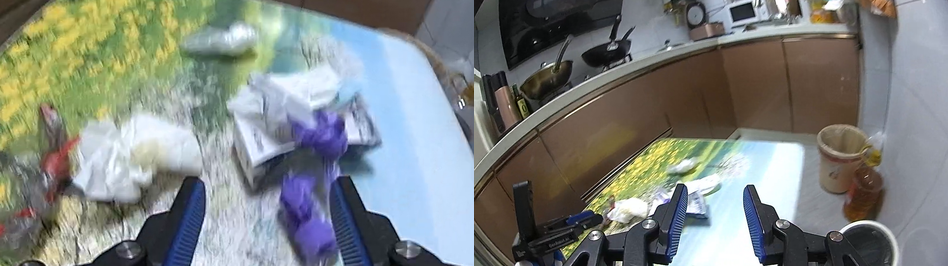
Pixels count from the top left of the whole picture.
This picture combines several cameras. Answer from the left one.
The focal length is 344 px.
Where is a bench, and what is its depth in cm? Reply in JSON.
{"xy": [9, 75], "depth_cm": 28.4}
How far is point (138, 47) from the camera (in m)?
0.371
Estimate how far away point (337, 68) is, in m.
0.436
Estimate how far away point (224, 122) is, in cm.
31.7
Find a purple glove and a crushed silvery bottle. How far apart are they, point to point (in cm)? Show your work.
Purple glove: pixel (310, 209), depth ≈ 23.1 cm
Crushed silvery bottle: pixel (219, 41), depth ≈ 37.6 cm
Gap in the image plane ≈ 16.4 cm
Depth gap = 37.6 − 23.1 = 14.5 cm
Total distance = √(gap in the image plane² + depth gap²) = √(16.4² + 14.5²) = 21.9 cm
